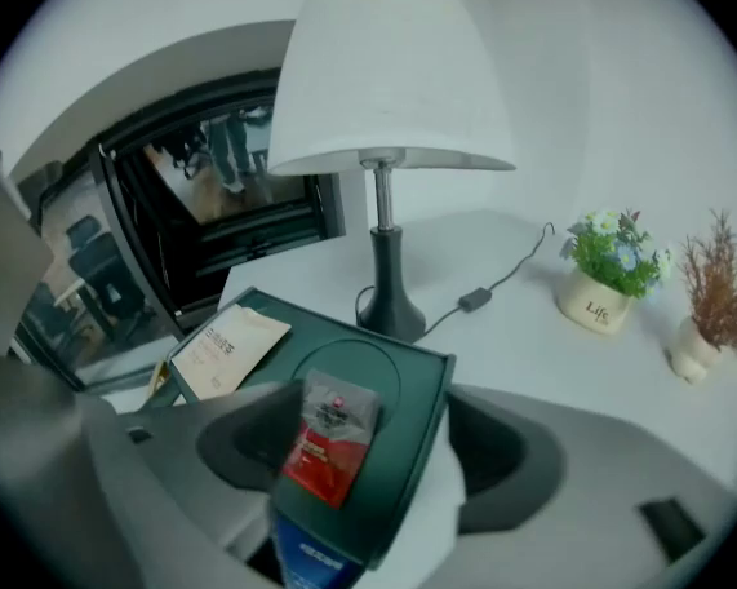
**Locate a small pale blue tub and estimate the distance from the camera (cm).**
I can't answer that: there isn't a small pale blue tub in the photo.

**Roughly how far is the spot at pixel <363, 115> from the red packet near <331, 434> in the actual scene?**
17.0 cm

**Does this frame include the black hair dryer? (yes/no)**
no

